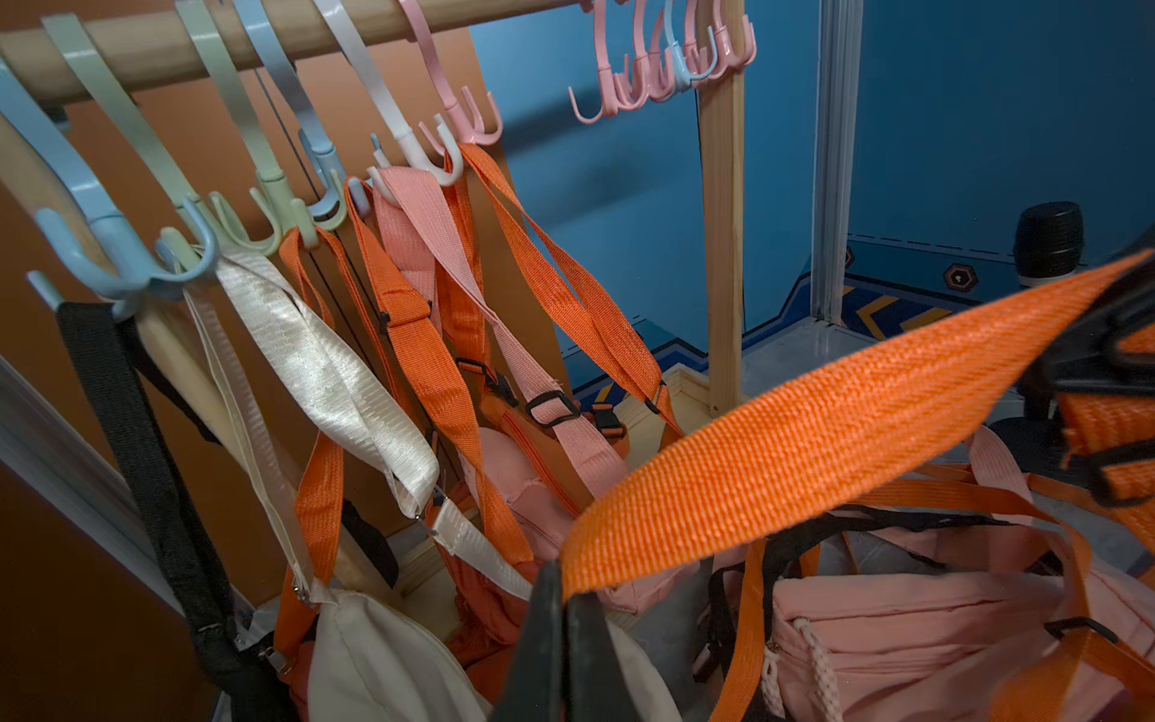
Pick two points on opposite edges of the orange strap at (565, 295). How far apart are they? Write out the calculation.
True size: about 4.5 cm
Edges: (546, 312), (590, 274)
Size in pixels = sqrt((590 - 546)^2 + (312 - 274)^2) = 58 px
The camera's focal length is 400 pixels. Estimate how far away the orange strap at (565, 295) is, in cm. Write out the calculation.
Depth = focal length * true size / size in pixels = 400 * 4.5 / 58 = 31.0 cm
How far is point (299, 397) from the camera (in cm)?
26.5
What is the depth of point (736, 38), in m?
0.378
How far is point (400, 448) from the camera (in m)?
0.281
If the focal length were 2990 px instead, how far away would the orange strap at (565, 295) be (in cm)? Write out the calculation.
Depth = focal length * true size / size in pixels = 2990 * 4.5 / 58 = 232.0 cm
